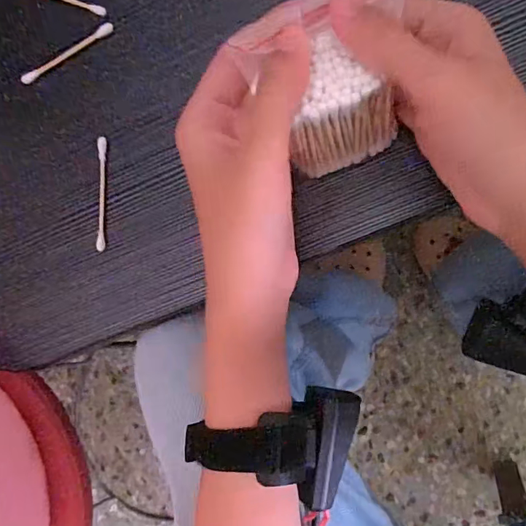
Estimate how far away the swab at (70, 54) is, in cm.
29.0
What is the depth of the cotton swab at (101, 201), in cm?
28.8
